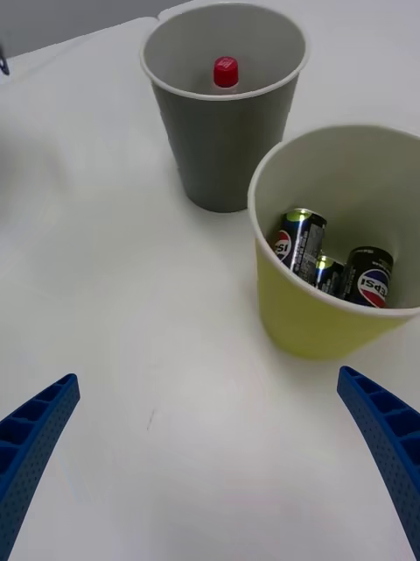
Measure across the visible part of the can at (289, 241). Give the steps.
Real size: about 5.9 cm
Endpoints: (270, 238), (320, 248)
Size in the image = sqrt((320 - 270)^2 + (248 - 238)^2) = 51 px
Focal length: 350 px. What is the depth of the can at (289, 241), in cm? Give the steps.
Distance = focal length * real size / size in the image = 350 * 5.9 / 51 = 40.5 cm
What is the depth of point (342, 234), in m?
0.458
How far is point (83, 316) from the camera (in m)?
0.496
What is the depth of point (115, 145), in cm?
65.3
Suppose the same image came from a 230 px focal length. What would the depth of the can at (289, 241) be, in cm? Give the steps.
Distance = focal length * real size / size in the image = 230 * 5.9 / 51 = 26.6 cm
